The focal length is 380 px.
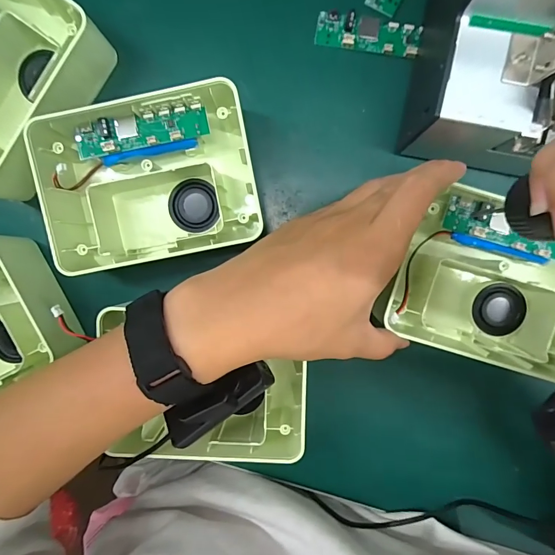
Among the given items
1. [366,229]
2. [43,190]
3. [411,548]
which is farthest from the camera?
[411,548]

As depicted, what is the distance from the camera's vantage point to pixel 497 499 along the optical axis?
0.295 m

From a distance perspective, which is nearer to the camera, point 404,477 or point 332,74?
point 332,74

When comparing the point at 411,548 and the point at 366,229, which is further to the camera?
the point at 411,548

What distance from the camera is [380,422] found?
0.321 metres

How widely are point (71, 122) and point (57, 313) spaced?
130 millimetres

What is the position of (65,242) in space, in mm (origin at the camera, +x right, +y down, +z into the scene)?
(-146, -24, 261)

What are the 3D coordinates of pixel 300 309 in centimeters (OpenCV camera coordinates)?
(1.2, 1.6, 19.3)

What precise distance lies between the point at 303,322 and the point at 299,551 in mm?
159

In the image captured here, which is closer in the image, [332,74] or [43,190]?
[43,190]

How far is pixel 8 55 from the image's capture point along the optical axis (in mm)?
264

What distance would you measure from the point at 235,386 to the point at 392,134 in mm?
212

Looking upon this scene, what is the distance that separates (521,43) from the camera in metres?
0.199

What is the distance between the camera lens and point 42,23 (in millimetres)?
274

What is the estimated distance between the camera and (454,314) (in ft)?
0.951

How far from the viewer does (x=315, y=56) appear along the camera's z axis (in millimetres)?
279

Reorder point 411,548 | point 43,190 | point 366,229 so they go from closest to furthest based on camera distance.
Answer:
1. point 366,229
2. point 43,190
3. point 411,548

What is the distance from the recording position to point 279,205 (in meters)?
0.292

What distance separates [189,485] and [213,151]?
0.912 feet

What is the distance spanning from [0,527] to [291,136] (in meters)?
0.306

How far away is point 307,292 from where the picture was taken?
19.4cm

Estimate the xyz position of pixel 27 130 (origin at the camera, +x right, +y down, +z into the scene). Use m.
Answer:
(-0.159, -0.094, 0.242)

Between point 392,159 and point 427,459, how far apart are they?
0.243 metres
